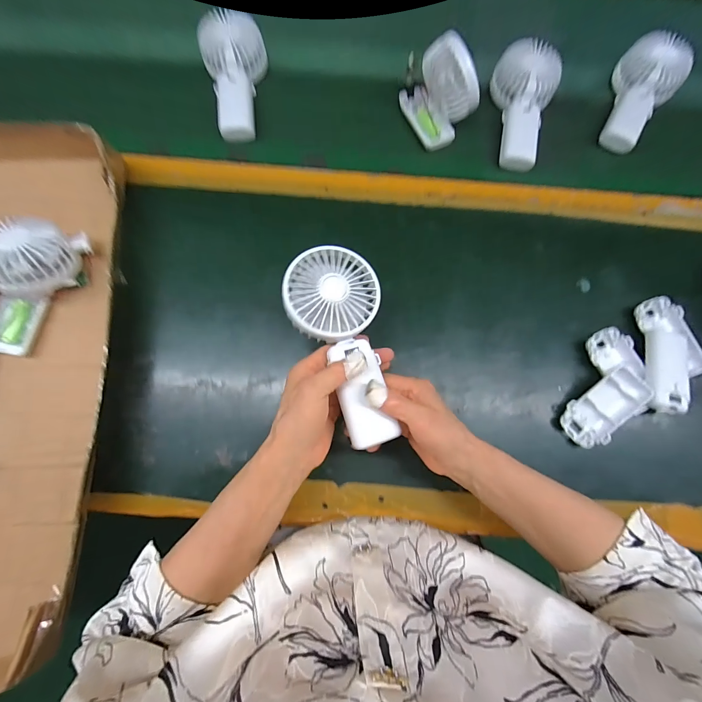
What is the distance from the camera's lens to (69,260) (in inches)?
14.73

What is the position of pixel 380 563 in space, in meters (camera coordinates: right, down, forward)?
(0.024, 0.170, 0.266)

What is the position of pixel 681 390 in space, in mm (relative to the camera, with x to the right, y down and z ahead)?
(363, 43, 366)

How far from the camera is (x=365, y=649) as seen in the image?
20.4 centimetres

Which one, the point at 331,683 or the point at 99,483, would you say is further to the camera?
the point at 99,483

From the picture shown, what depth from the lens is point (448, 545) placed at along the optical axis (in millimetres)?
266

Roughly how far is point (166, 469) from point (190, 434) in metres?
0.042

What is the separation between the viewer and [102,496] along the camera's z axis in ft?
1.125

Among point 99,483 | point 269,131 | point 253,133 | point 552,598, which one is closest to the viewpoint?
point 552,598

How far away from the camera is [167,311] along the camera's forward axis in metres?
0.394

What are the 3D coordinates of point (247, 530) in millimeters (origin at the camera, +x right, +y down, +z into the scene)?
(-83, 144, 267)

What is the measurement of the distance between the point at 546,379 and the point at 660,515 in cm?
18.7

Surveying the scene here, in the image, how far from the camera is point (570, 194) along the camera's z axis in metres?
0.454

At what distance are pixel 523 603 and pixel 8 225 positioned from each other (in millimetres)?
579

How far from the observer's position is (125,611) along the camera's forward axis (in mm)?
250

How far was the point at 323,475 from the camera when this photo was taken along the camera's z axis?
14.13 inches

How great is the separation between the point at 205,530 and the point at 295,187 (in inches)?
15.47

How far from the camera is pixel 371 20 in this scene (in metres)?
0.562

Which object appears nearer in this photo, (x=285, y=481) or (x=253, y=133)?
(x=285, y=481)

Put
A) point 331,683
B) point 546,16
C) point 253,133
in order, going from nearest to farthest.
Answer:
point 331,683, point 253,133, point 546,16

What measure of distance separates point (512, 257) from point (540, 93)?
24.8 cm

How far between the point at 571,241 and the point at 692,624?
393 mm
